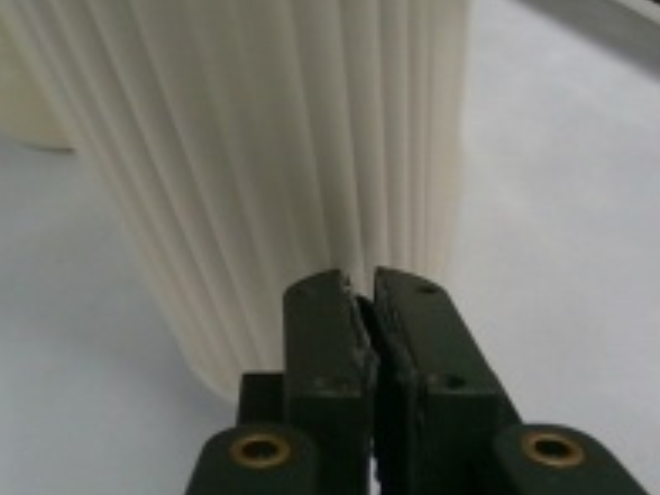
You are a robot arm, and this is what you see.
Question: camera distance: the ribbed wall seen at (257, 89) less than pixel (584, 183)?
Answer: Yes.

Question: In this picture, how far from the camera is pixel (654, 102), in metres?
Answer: 0.19

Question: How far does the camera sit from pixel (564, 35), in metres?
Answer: 0.21

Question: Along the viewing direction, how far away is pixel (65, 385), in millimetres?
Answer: 156

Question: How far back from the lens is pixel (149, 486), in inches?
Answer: 6

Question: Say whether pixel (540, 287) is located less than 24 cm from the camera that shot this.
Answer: Yes.

